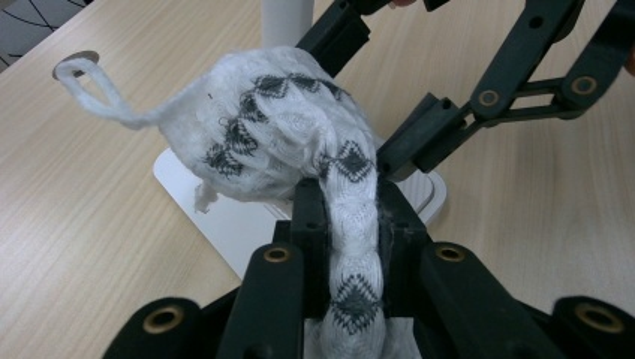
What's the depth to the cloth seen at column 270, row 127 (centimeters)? 8.4
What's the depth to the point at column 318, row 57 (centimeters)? 14.2
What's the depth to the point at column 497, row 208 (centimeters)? 19.5
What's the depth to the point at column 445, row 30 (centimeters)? 29.6
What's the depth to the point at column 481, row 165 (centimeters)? 21.4
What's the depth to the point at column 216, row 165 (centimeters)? 9.3
